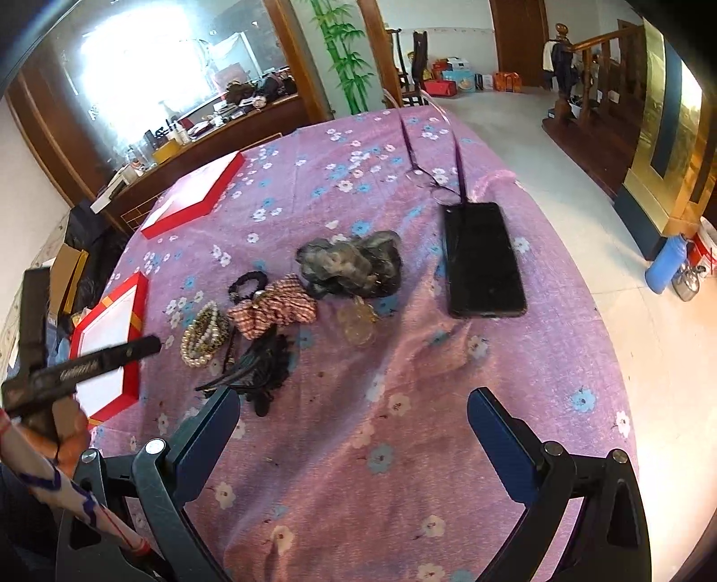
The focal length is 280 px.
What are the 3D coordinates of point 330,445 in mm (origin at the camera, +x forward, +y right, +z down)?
(196, -18, 106)

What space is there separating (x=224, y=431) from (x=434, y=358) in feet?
0.571

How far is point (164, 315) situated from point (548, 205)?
70.68 inches

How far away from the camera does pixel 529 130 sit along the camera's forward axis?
68.72 inches

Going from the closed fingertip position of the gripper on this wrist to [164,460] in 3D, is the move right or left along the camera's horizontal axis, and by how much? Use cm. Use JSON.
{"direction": "left", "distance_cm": 5.7}

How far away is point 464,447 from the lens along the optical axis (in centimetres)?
17.6

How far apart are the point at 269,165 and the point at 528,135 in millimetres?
2413

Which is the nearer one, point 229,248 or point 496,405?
point 496,405

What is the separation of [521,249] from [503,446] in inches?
9.59

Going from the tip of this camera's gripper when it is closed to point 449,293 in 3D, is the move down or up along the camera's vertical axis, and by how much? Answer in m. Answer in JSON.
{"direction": "up", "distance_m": 0.051}

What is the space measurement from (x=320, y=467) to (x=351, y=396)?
0.212 feet

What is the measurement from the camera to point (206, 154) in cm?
74.6

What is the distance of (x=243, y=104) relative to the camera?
0.648 metres

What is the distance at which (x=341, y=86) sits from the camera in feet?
2.352

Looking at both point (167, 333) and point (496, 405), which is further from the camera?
point (167, 333)

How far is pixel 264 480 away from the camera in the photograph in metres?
0.197

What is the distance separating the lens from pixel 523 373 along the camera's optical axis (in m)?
0.191

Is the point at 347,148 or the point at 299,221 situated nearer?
the point at 299,221

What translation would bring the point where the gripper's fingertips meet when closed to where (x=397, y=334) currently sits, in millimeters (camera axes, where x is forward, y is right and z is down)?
(90, 34, -17)

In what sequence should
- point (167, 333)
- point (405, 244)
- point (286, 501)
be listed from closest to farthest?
point (286, 501)
point (405, 244)
point (167, 333)

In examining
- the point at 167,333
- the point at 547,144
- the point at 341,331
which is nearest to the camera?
the point at 341,331

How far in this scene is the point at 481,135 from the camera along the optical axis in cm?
179.7

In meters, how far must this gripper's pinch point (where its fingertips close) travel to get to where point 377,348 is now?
0.113

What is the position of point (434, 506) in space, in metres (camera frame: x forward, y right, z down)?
(0.157, 0.058, 0.143)

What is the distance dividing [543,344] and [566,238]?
136.1cm

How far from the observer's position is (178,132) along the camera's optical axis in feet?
2.248

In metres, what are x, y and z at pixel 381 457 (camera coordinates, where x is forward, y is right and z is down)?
(0.189, 0.021, 0.113)
